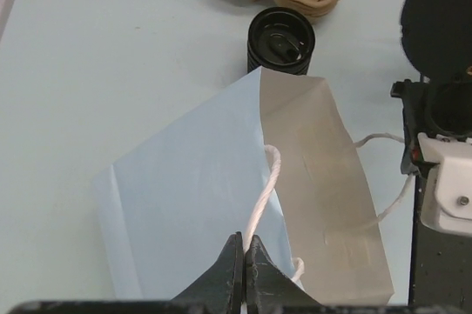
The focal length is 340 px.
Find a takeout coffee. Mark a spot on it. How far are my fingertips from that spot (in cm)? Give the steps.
Where the fingertips would meet: pixel (242, 242), depth ≈ 14.9 cm
Takeout coffee: pixel (280, 41), depth ≈ 47.6 cm
Forward = object depth - fingertip depth = 47.6 - 14.9 = 32.7 cm
Right of the fingertips ≈ 5.0 cm
Down from the fingertips ≈ -24.3 cm
Straight-line distance = √(forward² + right² + down²) = √(32.7² + 5.0² + (-24.3)²) = 41.0 cm
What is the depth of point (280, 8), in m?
0.464
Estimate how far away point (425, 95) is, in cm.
25.2
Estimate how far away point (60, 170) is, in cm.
51.8
